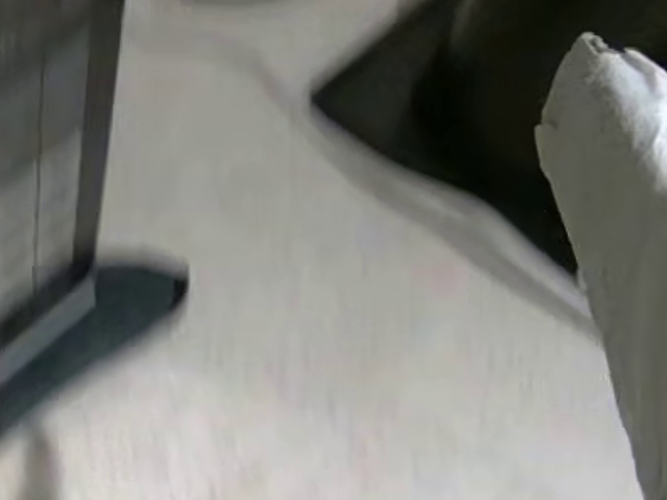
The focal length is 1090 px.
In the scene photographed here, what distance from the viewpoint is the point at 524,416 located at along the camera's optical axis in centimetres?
51.6

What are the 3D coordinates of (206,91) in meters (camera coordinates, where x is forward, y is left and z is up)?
(0.584, 0.069, 0.085)

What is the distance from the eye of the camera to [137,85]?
57.6 cm

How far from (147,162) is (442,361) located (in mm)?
170

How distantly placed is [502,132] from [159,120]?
172 millimetres

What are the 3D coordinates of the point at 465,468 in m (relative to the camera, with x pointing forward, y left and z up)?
(0.498, -0.051, -0.091)

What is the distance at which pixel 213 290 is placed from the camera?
0.519 metres

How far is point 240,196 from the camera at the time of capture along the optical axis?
552 millimetres

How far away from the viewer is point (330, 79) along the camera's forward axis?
1.963 ft

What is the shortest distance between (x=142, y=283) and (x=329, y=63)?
0.186 m

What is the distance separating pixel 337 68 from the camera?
609 millimetres

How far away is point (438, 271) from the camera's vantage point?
0.548 meters

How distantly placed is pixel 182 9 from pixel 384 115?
0.129 metres

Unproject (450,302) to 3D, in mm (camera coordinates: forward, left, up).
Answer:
(541, -51, -23)

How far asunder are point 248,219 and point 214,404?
0.330 feet

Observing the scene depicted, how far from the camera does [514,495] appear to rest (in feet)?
1.626

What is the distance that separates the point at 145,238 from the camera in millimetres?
525
